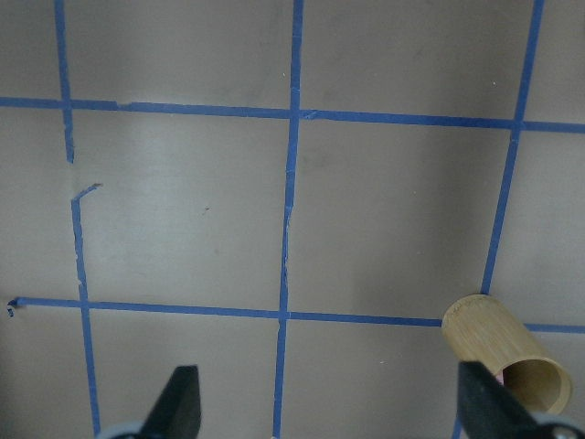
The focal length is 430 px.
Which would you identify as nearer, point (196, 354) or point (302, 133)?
point (302, 133)

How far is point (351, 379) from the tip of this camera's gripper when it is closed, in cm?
41.6

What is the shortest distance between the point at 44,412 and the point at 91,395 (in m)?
0.075

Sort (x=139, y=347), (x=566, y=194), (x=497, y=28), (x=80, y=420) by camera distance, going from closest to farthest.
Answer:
(x=497, y=28)
(x=566, y=194)
(x=139, y=347)
(x=80, y=420)

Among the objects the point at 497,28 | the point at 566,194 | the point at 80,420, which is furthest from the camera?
the point at 80,420

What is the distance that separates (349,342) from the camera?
0.529m

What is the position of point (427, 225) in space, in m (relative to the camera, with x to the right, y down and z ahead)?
(0.151, 0.007, 0.484)

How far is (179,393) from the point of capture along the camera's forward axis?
0.408ft

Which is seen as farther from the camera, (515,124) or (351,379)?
(351,379)

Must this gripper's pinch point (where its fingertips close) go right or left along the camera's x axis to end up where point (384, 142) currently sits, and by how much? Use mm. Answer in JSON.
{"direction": "right", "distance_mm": 85}

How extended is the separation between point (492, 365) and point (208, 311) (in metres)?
0.316

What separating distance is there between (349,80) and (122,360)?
440 millimetres

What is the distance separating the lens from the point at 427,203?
1.564 ft

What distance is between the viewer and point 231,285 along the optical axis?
51.1cm

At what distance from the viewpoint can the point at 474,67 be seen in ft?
1.426

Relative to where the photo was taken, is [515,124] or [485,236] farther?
[485,236]

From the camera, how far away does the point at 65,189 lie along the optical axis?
481 mm

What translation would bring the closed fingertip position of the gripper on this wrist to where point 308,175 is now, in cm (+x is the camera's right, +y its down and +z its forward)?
(0.4, -10.7, 31.0)

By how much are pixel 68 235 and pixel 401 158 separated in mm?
392

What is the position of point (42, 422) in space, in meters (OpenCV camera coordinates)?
(-0.343, 0.277, 0.575)

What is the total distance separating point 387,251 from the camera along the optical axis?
49.4 cm

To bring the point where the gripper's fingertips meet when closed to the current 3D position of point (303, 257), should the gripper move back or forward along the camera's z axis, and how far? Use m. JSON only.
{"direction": "forward", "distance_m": 0.338}

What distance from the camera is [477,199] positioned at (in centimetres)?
47.4

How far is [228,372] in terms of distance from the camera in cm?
54.5

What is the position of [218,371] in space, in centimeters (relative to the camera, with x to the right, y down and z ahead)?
(-9.7, 19.5, 54.5)

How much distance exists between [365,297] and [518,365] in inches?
6.89

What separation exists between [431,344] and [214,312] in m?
0.272
